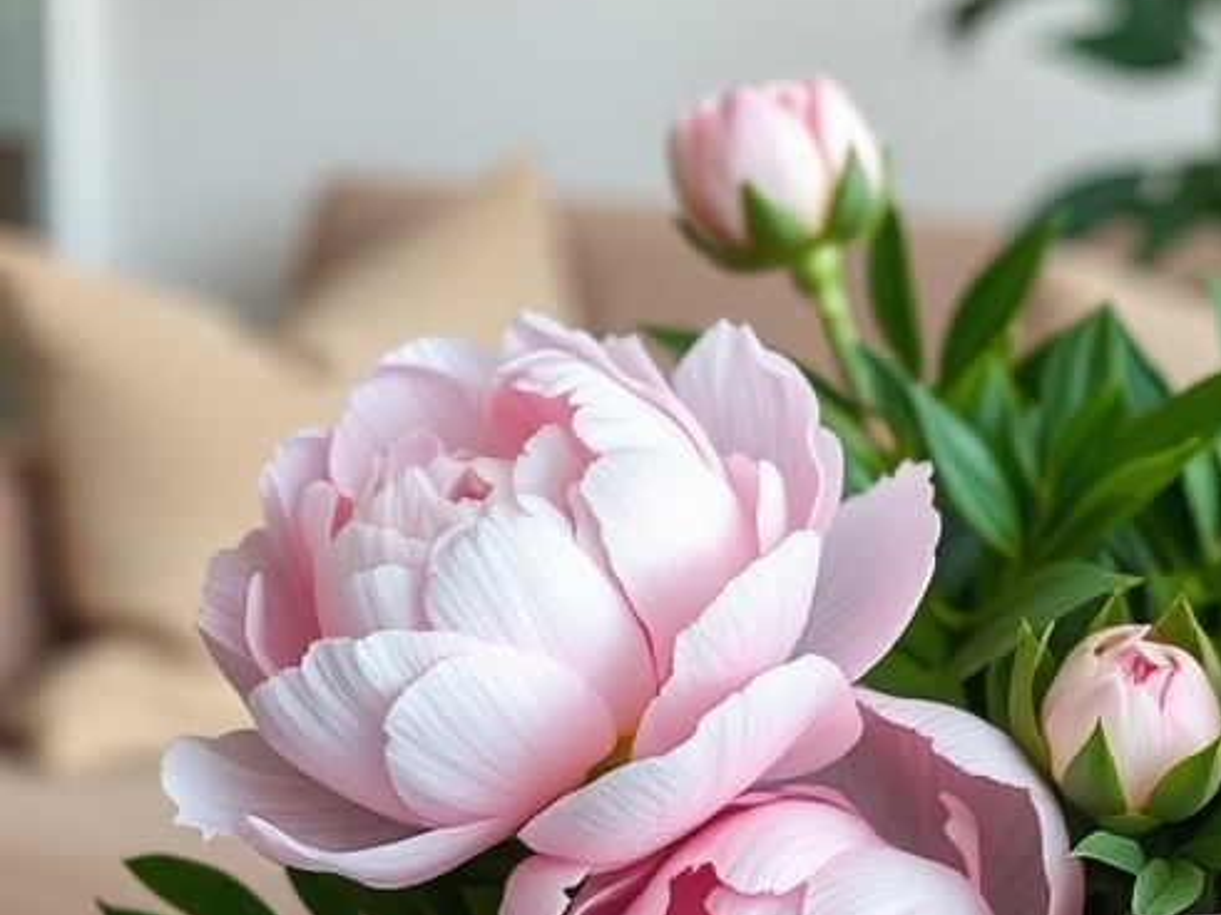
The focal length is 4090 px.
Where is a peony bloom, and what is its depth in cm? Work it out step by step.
Position in the image: (545, 607)
Endpoints: (165, 769), (921, 471)
Size in pixels = sqrt((921 - 165)**2 + (769 - 471)**2) = 813 px
Physical size ~ 14.9 cm
Depth = focal length * physical size / size in pixels = 4090 * 14.9 / 813 = 75.0 cm
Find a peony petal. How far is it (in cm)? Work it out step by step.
Position in the image: (702, 769)
Endpoints: (523, 901), (846, 687)
Size in pixels = sqrt((846 - 523)**2 + (901 - 687)**2) = 387 px
Physical size ~ 7.0 cm
Depth = focal length * physical size / size in pixels = 4090 * 7.0 / 387 = 74.0 cm
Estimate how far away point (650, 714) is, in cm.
74.0
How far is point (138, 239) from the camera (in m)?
3.139
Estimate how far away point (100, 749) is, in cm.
212.2
